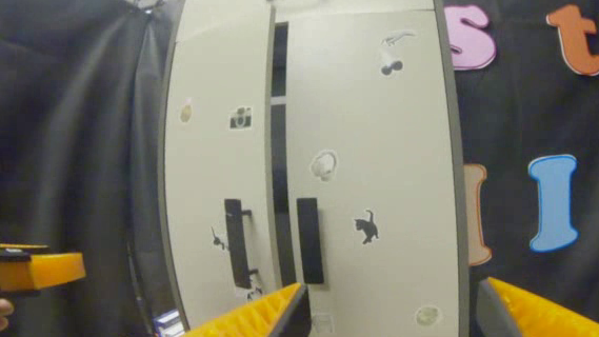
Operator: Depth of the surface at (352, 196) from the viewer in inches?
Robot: ~18.3 inches
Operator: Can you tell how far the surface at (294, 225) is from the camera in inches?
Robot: ~18.0 inches
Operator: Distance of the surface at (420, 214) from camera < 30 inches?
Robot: Yes
